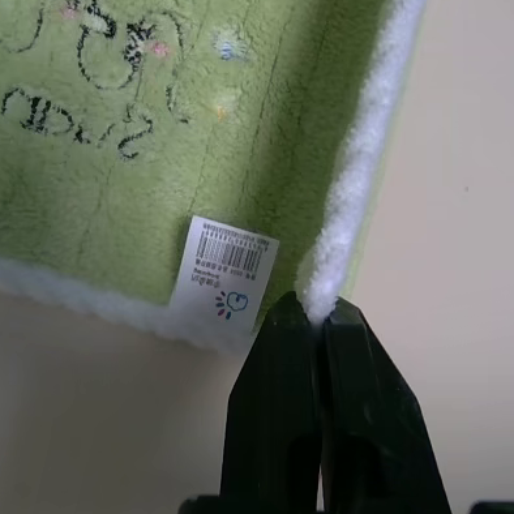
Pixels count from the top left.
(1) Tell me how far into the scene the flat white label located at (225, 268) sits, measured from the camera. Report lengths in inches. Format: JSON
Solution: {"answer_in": 5.2}
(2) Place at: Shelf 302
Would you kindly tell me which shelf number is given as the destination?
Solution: Shelf 302
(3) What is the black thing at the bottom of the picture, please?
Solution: Gripper jaws
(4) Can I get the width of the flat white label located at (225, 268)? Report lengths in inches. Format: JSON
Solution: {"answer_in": 0.9}
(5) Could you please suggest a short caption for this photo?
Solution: Gripper holding a green cloth's edge
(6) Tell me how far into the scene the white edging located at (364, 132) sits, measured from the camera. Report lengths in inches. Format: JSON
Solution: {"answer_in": 4.3}
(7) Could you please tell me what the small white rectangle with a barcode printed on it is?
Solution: It is a label tag attached to the fabric.
